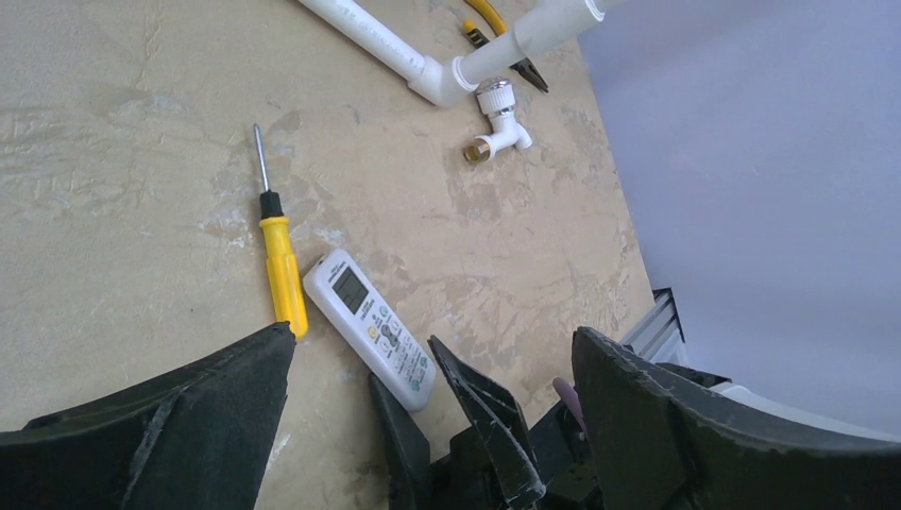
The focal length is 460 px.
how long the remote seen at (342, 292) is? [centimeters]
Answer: Around 13.2 cm
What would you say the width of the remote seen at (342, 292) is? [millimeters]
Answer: Around 41 mm
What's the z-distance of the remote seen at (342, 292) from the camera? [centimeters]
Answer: Around 31.6 cm
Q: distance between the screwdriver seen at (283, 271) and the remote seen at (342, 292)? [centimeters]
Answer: Around 4.2 cm
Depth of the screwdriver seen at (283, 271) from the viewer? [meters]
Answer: Around 0.295 m
